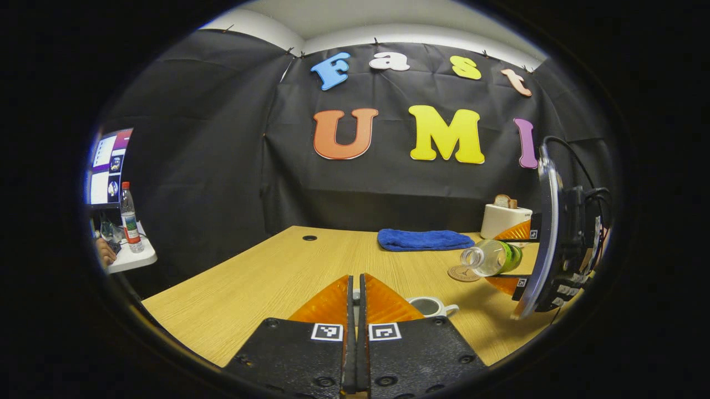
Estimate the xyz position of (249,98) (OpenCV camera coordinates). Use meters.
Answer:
(-0.559, -0.620, 0.647)

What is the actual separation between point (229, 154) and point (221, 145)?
0.069 metres

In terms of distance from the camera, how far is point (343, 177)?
0.763m

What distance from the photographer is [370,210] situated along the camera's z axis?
2.425 feet

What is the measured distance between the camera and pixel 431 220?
686 millimetres

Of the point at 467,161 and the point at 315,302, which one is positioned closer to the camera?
the point at 315,302

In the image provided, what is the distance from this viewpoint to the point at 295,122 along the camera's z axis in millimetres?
794

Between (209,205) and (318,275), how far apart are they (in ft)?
1.965

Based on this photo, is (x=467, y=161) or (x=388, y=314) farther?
(x=467, y=161)

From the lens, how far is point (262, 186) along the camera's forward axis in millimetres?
812

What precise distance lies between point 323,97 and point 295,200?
0.646 meters

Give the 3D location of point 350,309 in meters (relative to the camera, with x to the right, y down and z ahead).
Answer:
(-0.003, 0.075, 0.089)

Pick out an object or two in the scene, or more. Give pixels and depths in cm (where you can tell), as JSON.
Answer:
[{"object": "light wooden tabletop", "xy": [266, 277], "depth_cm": 30.8}, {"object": "round brown coaster", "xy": [462, 272], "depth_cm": 33.6}, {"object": "white toaster", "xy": [503, 221], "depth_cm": 45.6}, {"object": "teapot", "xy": [431, 306]}, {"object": "folded blue towel", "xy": [424, 240], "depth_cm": 55.3}]

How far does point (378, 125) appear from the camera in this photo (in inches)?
28.75

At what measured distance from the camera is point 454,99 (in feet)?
2.018

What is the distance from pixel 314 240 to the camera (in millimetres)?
599

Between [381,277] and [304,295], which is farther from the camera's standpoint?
[381,277]

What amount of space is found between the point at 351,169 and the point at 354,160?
1.83 inches
